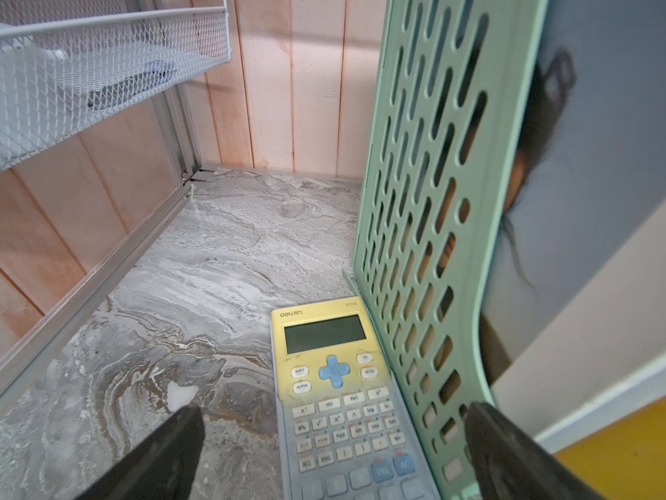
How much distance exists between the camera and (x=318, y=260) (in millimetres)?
294

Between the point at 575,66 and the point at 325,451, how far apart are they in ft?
0.609

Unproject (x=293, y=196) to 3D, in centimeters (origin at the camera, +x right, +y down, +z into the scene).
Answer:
(-5.4, -6.7, 38.2)

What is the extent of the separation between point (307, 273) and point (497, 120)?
21.3 cm

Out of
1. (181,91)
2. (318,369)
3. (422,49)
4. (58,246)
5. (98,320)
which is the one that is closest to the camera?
(422,49)

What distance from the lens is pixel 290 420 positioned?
17.0cm

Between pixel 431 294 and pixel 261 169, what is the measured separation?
0.362 metres

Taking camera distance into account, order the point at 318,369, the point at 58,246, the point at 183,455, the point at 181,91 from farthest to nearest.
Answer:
the point at 181,91, the point at 58,246, the point at 318,369, the point at 183,455

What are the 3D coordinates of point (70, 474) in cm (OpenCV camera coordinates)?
(-14.8, 11.9, 15.6)

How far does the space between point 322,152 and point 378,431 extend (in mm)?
359

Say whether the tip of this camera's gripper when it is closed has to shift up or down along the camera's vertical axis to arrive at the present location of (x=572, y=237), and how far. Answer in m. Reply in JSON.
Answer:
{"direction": "up", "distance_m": 0.055}

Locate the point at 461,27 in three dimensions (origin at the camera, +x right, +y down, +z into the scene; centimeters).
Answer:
(4.7, -7.6, 10.4)

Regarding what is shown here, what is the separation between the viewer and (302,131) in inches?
16.31

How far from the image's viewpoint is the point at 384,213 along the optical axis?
0.187 metres

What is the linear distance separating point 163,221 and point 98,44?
18.9cm

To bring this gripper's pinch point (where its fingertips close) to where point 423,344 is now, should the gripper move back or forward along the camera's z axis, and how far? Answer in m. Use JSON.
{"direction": "forward", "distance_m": 0.055}

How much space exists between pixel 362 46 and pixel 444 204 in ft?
1.024

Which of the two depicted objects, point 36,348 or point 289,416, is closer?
point 289,416

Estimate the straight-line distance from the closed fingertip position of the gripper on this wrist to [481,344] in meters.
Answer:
0.062

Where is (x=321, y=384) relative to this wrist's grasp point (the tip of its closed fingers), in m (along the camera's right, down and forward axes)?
(-0.008, 0.032, 0.091)

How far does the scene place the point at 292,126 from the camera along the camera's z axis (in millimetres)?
412

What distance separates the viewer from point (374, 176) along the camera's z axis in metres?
0.201

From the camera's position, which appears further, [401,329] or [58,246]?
[58,246]

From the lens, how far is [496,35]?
0.288ft

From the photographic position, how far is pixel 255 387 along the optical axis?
19.7cm

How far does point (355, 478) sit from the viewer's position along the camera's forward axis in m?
0.148

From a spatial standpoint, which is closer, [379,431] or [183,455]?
[183,455]
